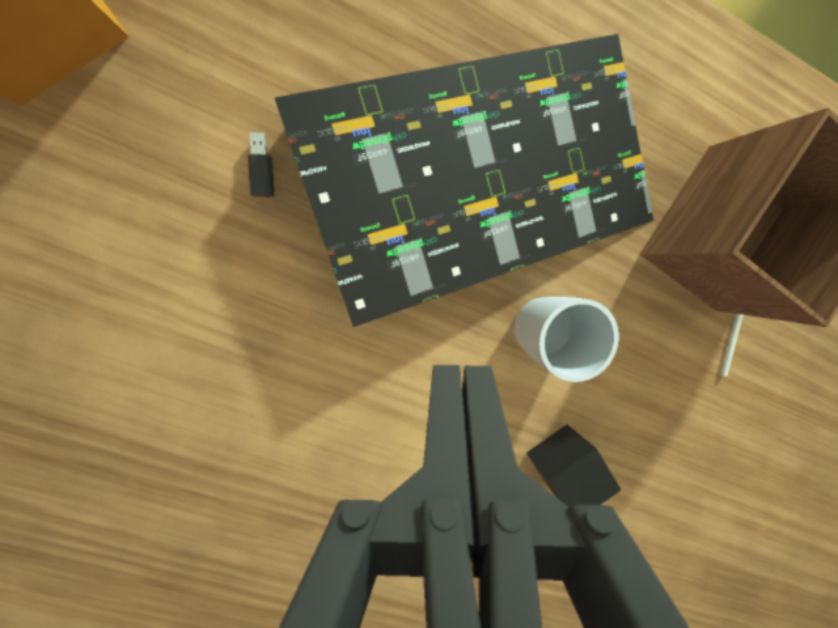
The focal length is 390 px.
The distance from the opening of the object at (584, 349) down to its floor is 4.2 centimetres.
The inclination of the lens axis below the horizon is 79 degrees.
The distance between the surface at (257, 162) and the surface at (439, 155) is 10.3 centimetres.
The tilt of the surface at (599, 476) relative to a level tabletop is 0 degrees.
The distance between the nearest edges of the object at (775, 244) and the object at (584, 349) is 6.2 centimetres.
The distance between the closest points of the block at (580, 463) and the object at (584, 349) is 5.2 centimetres.
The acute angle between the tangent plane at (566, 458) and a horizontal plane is 89 degrees.
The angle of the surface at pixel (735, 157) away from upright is 0 degrees.
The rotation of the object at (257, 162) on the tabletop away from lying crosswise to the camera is 90 degrees.
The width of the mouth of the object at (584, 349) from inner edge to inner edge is 4.3 centimetres.
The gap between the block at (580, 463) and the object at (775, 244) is 12.8 centimetres.
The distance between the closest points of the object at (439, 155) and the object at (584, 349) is 2.4 centimetres.
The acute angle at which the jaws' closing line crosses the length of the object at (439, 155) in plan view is 18 degrees.
